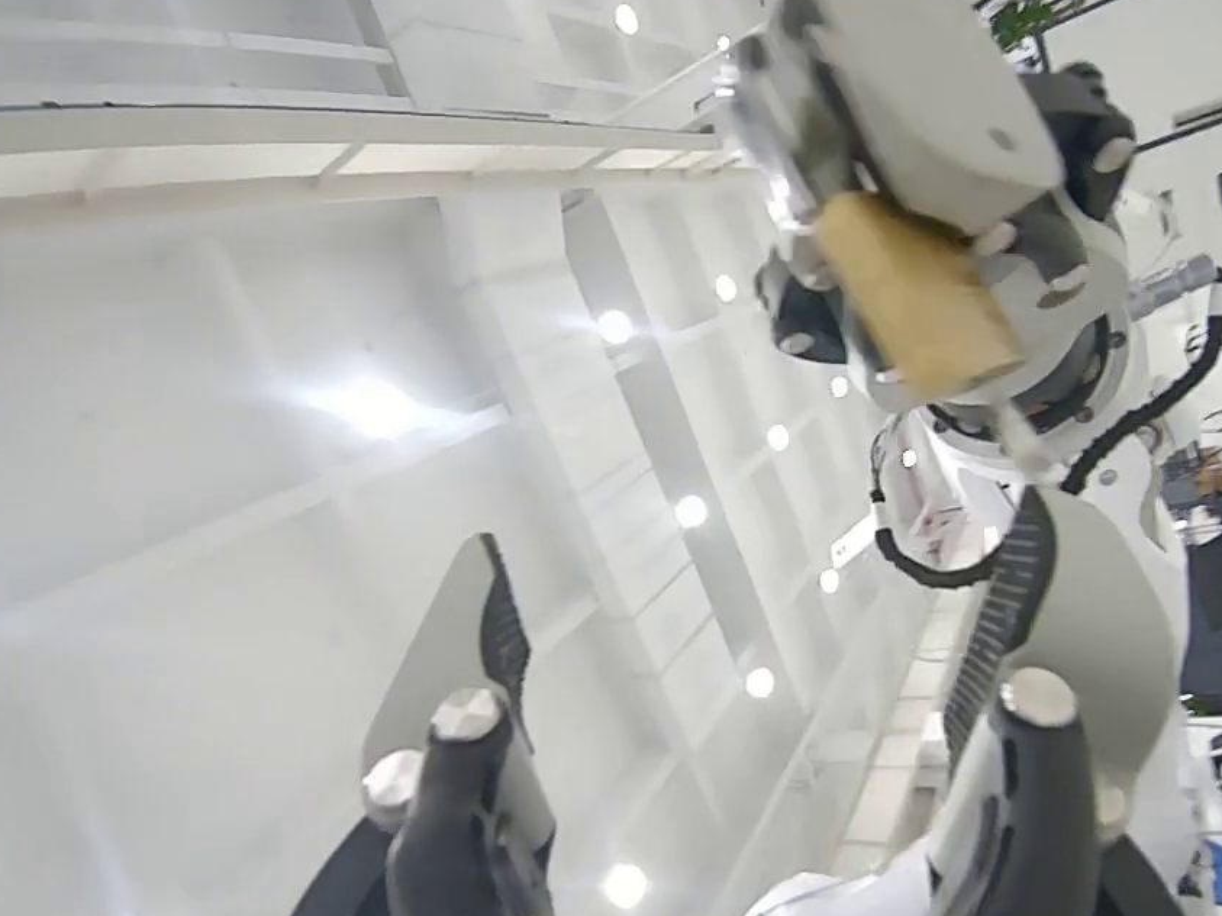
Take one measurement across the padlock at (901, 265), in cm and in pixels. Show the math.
True span ≈ 3.5 cm
Edge pixels: (857, 191), (974, 388)
Span in pixels = √((974 − 857)² + (388 − 191)²) = 229 px
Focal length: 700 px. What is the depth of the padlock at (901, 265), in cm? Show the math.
Distance from the camera = focal length × true span / span in pixels = 700 × 3.5 / 229 = 10.7 cm
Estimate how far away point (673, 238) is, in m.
4.977
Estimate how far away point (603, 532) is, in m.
4.065
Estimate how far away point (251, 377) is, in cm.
299.2
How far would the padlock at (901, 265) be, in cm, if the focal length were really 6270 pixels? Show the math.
Distance from the camera = focal length × true span / span in pixels = 6270 × 3.5 / 229 = 95.8 cm
